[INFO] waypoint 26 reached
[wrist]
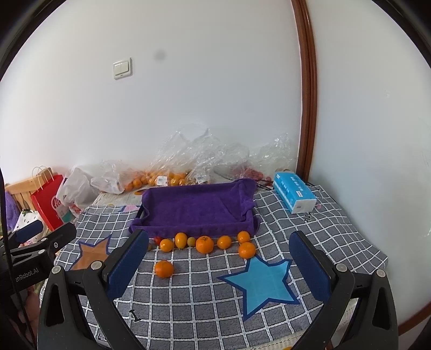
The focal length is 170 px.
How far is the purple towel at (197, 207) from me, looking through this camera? 20.4 inches
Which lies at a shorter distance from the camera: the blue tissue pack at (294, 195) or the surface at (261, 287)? The surface at (261, 287)
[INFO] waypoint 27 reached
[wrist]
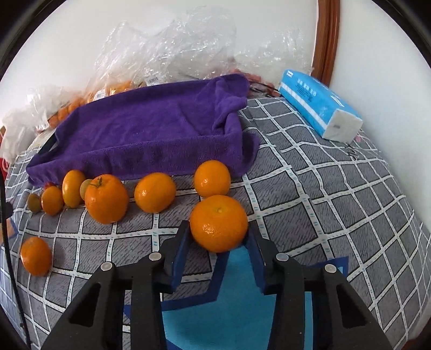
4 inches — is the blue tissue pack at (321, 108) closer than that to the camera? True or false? False
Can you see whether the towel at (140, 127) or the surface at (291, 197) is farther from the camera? The towel at (140, 127)
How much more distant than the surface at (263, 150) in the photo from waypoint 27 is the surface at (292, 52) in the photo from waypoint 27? 4.2 inches
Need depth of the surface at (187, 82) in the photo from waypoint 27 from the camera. 10.5 inches
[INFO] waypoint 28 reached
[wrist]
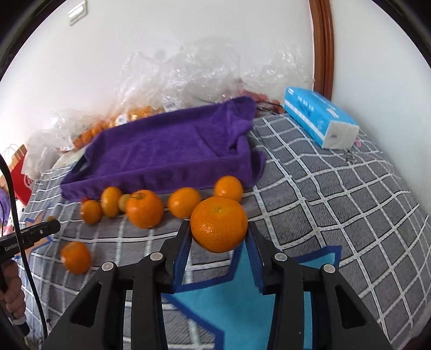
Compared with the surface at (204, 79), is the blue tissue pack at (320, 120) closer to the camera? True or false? True
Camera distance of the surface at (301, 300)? 1.8 inches
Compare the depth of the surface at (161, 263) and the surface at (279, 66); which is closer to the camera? The surface at (161, 263)
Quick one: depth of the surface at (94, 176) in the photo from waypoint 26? 27.3 inches
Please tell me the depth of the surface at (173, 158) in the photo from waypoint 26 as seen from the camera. 25.2 inches
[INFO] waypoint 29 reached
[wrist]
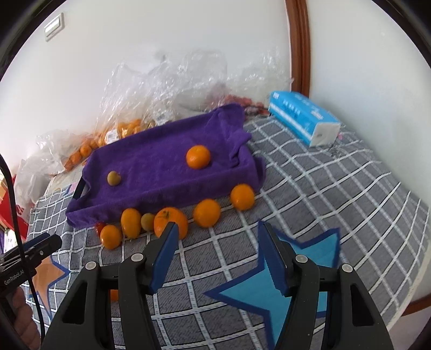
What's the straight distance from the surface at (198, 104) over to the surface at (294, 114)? 8.8 inches
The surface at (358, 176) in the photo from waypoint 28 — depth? 7.0 inches
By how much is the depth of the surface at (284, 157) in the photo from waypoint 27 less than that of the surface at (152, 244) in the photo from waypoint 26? 8.6 inches
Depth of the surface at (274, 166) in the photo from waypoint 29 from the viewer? 9.6 inches
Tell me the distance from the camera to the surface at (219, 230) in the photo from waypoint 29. 7.7 inches
